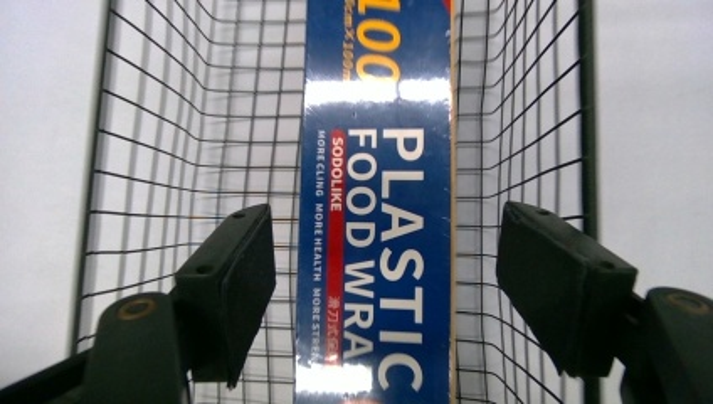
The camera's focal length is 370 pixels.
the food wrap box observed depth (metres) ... 0.119
